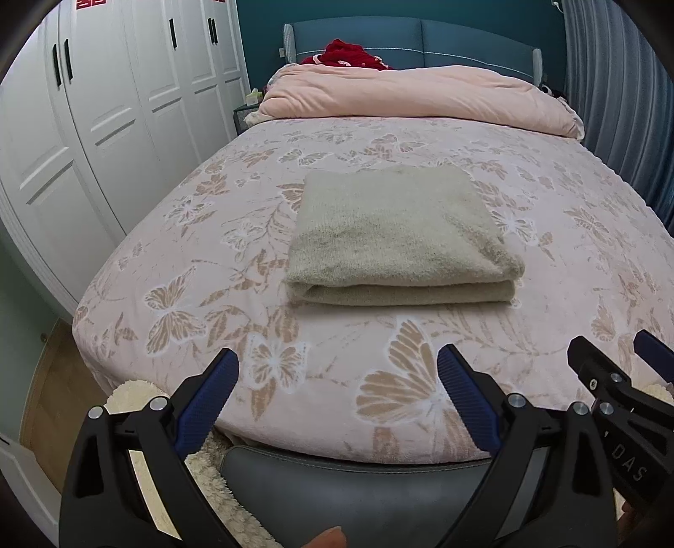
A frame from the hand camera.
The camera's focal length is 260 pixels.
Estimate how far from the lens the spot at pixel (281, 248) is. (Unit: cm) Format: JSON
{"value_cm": 34.7}
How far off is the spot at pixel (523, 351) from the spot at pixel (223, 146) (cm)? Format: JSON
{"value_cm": 198.9}
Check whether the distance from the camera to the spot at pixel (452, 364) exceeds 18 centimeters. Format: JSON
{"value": false}
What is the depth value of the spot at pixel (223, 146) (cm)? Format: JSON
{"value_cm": 159.2}
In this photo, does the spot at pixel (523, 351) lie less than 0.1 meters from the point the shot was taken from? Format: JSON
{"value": false}
